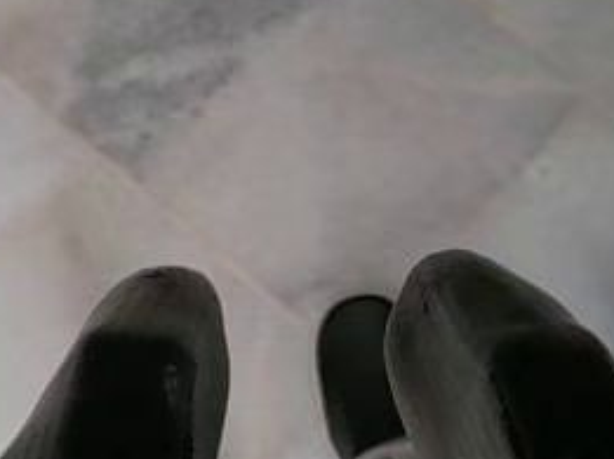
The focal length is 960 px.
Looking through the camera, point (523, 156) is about 65 cm away.
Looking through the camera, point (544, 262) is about 65 cm away.
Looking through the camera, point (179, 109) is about 67 cm away.
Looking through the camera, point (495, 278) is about 9 cm away.
